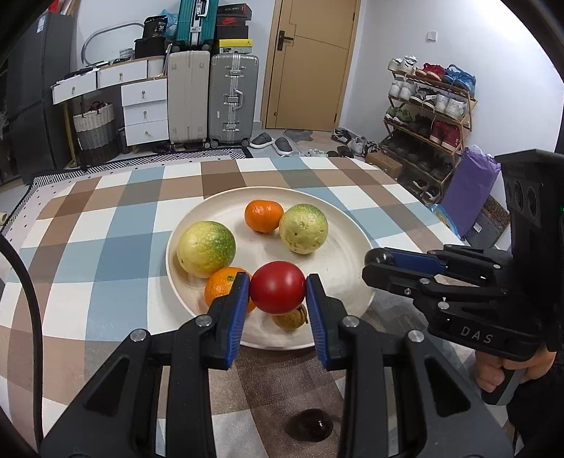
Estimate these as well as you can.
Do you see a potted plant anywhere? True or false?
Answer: False.
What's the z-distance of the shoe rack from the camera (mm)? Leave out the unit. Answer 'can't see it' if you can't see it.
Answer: 1401
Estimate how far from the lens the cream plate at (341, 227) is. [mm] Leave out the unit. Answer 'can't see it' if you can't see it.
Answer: 287
